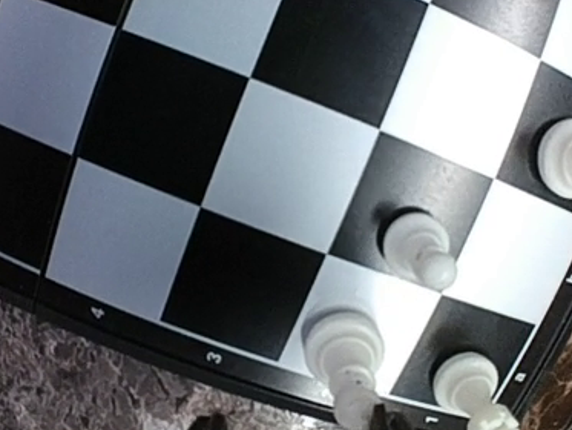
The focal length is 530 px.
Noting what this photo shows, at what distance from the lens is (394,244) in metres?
0.121

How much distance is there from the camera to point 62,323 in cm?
12.8

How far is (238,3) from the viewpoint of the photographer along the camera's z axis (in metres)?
0.109

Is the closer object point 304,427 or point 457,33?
point 457,33

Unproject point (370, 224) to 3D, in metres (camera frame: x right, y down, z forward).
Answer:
(0.020, 0.002, 0.123)

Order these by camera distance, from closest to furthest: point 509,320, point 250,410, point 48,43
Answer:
point 48,43 → point 509,320 → point 250,410

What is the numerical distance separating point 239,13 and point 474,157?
6.4 cm

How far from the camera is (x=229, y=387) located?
133mm

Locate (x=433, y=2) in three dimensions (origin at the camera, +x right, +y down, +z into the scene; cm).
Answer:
(3.4, -4.8, 11.0)

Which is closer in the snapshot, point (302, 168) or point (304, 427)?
point (302, 168)

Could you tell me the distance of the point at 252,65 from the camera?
113 mm

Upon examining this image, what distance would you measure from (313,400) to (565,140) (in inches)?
3.60

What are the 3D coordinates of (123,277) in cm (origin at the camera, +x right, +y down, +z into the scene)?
(-4.0, 1.6, 12.5)

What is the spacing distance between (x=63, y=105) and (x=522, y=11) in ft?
0.366

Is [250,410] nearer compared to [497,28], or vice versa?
[497,28]

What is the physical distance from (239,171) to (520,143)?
6.8 cm

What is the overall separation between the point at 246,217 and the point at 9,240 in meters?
0.061

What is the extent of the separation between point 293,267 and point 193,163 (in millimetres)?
34

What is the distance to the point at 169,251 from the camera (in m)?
0.123

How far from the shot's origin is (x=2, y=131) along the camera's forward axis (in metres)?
0.114

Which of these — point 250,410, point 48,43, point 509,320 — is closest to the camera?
point 48,43

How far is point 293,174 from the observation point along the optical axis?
0.391 feet

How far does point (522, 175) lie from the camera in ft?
0.397
